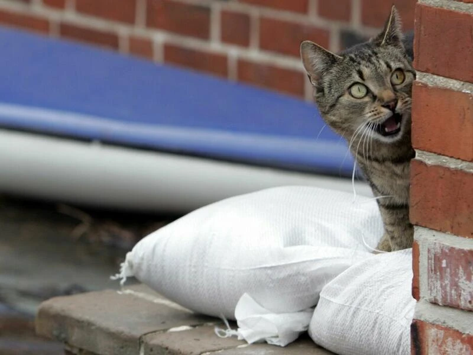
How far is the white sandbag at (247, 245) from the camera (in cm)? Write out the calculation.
Edge pixels: (114, 275), (378, 240)
Physical size ~ 31.8 cm
Size in pixels = sqrt((378 - 114)**2 + (275 - 240)**2) = 266 px
Focal length ~ 2730 px
Depth = focal length * physical size / size in pixels = 2730 * 31.8 / 266 = 326.4 cm
